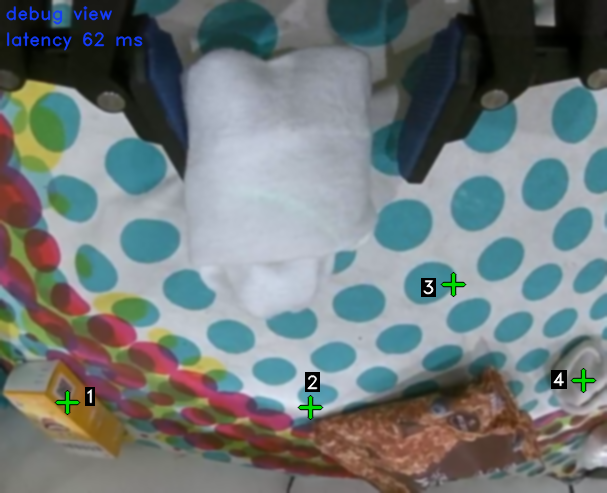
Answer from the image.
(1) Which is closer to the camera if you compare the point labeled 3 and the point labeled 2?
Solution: point labeled 3
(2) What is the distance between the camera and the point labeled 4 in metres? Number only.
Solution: 0.177
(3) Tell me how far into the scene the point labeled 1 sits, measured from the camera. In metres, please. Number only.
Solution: 0.197
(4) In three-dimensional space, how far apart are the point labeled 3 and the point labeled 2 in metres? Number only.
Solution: 0.121
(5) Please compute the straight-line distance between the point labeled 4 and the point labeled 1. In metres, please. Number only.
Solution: 0.327
